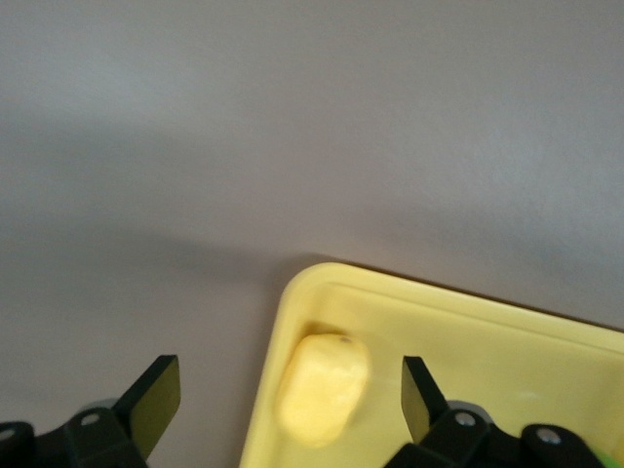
**what sideways move puts the gripper in line with the tray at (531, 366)? Tell me briefly.**
Looks like 0.188 meters to the right.

